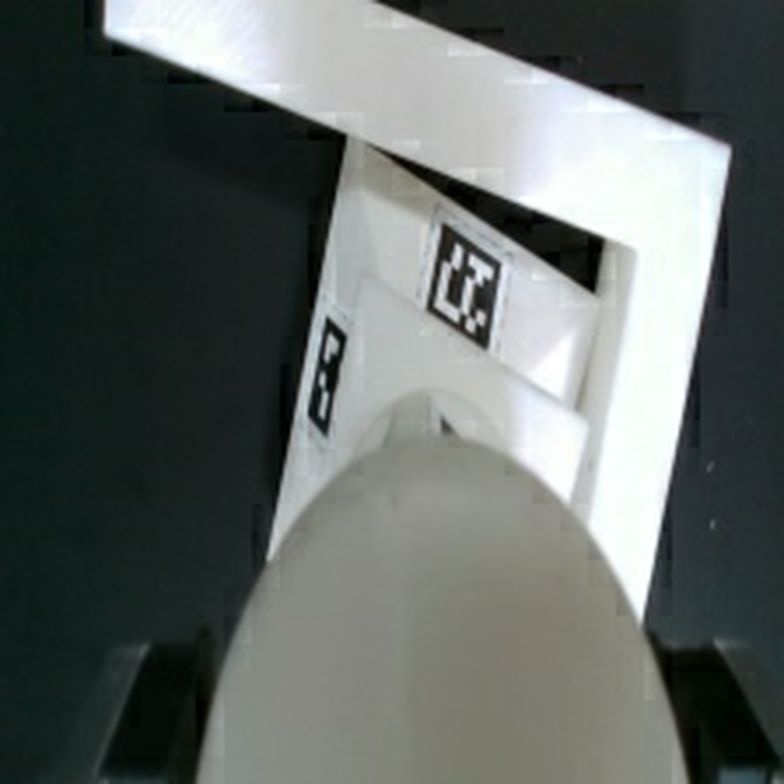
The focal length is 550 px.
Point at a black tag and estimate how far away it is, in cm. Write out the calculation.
Position in the image: (467, 281)
Edges: (431, 279), (499, 293)
Apparent size = sqrt((499 - 431)^2 + (293 - 279)^2) = 69 px
Physical size: about 2.1 cm
Depth = focal length * physical size / apparent size = 550 * 2.1 / 69 = 16.7 cm
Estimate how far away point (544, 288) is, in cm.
16.9
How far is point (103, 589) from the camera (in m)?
0.21
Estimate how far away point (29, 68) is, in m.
0.18
